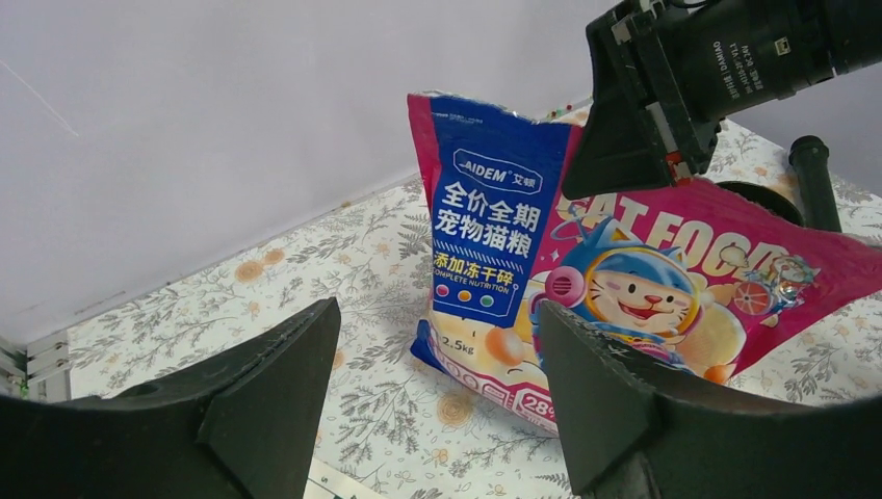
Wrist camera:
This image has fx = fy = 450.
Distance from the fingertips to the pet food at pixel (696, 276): 234mm.
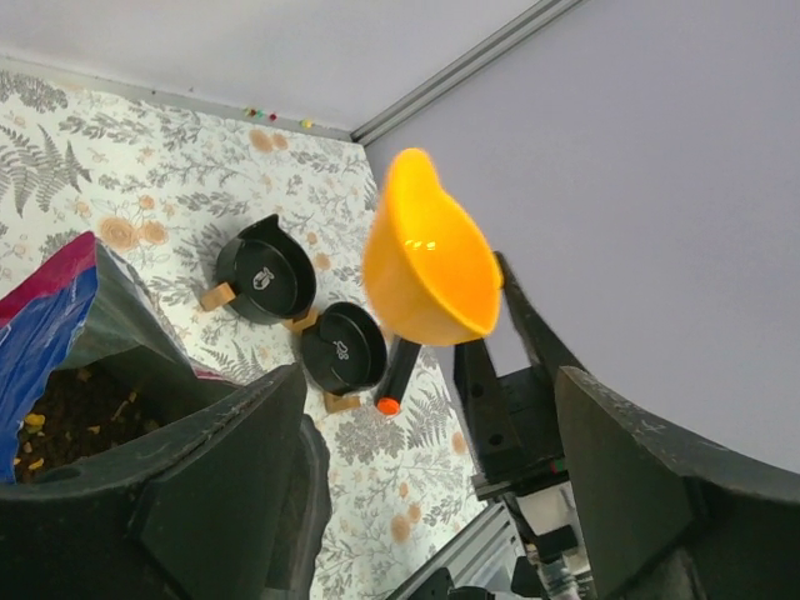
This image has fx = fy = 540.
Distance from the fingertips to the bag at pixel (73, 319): 163mm.
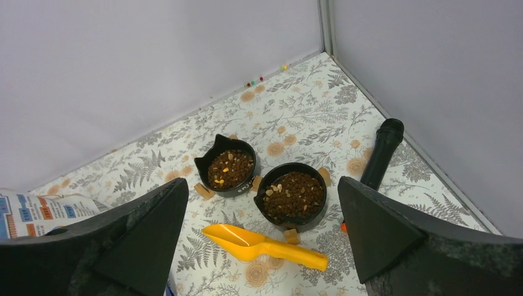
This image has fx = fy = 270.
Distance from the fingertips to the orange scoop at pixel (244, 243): 356mm.
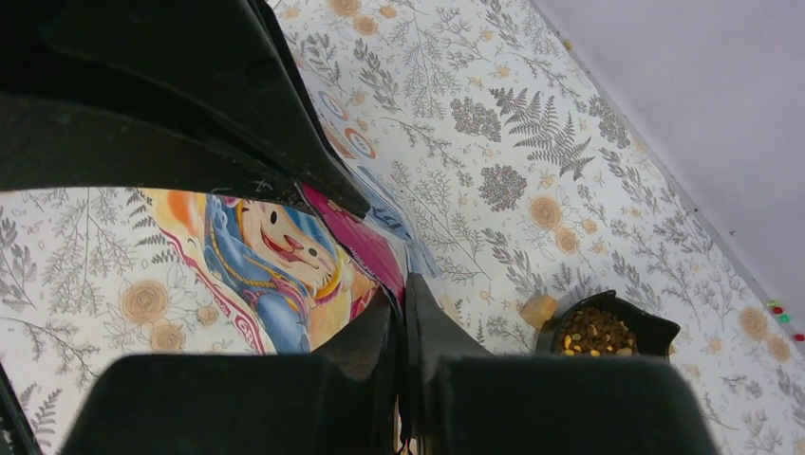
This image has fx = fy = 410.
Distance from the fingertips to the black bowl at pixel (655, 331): 363mm.
